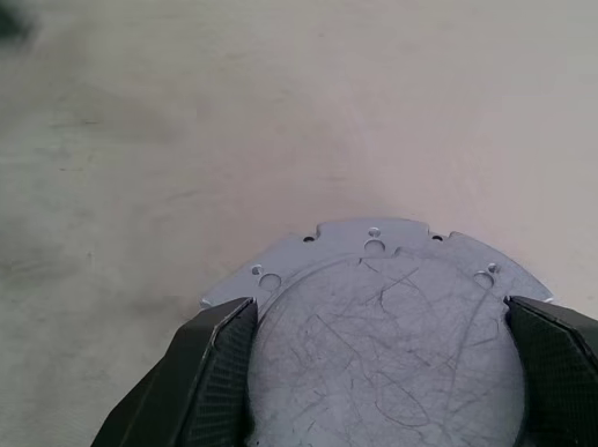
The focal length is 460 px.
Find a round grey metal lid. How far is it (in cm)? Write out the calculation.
Location: (386, 386)
Endpoints: (253, 348), (522, 405)
Size in pixels = √((522 - 253)² + (405 - 348)²) = 275 px
Actual size ≈ 5.3 cm
Depth = focal length × actual size / size in pixels = 460 × 5.3 / 275 = 8.9 cm
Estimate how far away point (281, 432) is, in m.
0.080
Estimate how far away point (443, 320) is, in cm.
9.6
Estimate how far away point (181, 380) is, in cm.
6.6
